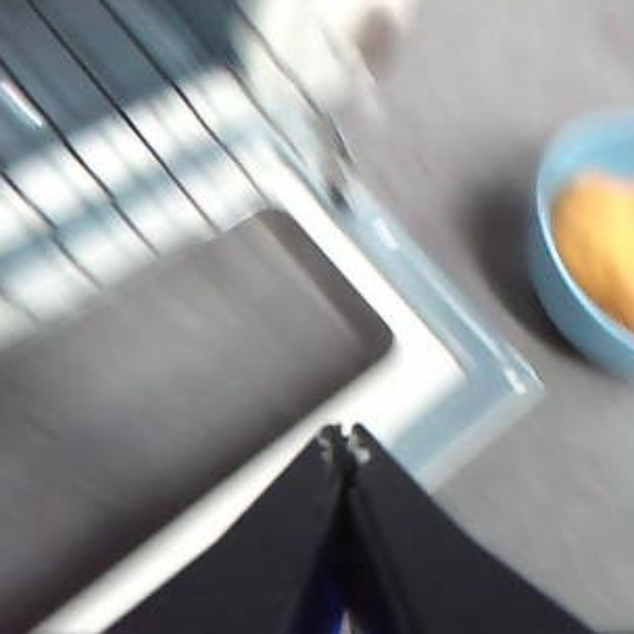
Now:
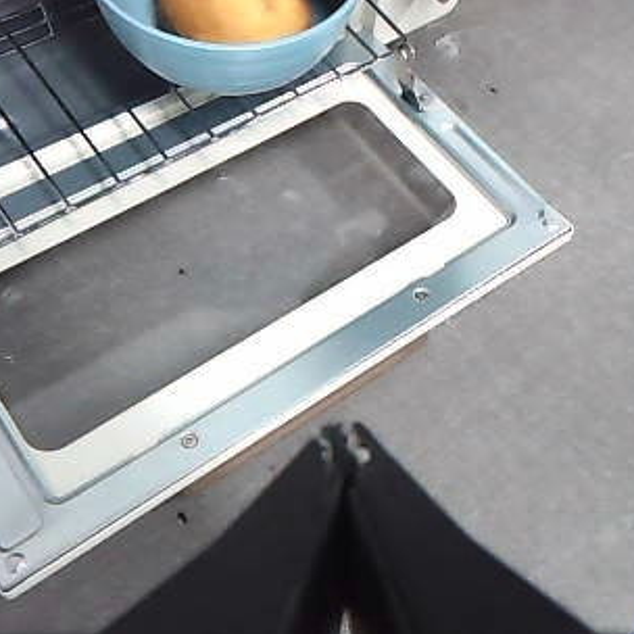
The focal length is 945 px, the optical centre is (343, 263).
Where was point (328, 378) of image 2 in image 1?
hidden
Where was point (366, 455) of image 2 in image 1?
on the gripper
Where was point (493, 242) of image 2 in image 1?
[447, 405]
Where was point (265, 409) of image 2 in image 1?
out of view
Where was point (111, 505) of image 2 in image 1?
out of view
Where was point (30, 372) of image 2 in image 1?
out of view
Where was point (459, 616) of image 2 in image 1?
on the gripper
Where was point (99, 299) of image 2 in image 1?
out of view
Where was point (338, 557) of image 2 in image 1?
on the gripper
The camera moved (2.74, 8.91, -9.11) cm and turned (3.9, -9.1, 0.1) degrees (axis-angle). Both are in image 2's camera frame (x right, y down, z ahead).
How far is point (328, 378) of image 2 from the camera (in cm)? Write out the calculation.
Same point in image 1: hidden, so can't triangulate
Depth by eye: about 39.5 cm
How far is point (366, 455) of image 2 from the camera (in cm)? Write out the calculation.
Same point in image 1: it moves with the camera, so can't triangulate
Depth by eye: about 11.7 cm
